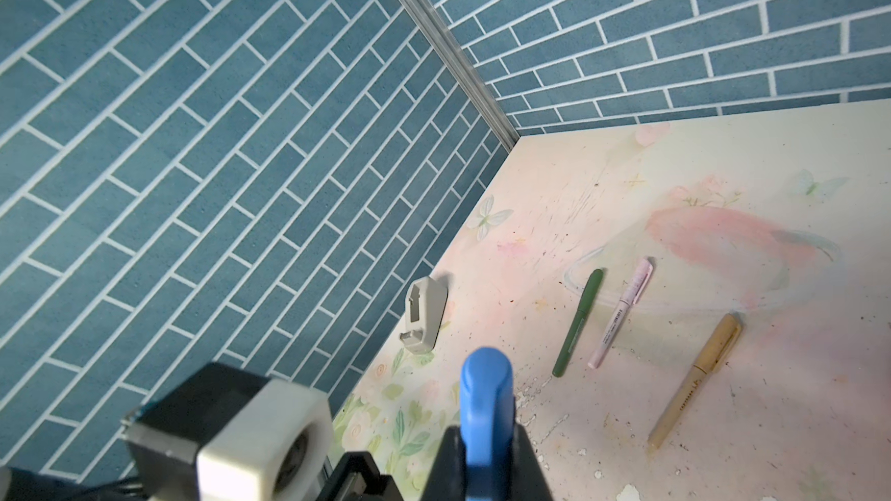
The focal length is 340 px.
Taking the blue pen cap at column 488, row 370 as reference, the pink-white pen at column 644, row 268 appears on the right side in the photo.
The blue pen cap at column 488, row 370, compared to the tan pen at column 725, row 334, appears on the left side in the image.
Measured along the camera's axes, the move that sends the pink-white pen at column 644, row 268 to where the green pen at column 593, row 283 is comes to 2.0 in left, 0.8 in down and 1.2 in forward.
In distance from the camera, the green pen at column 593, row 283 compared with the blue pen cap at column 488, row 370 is farther.
